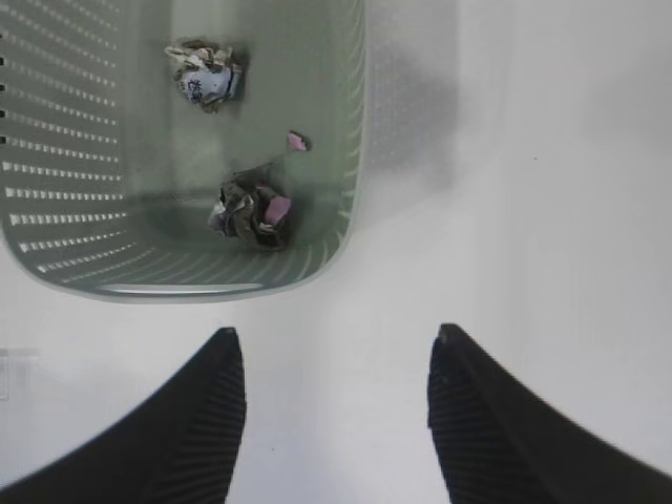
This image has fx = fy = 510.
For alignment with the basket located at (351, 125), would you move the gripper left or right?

right

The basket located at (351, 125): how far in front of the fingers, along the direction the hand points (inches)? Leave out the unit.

7.0

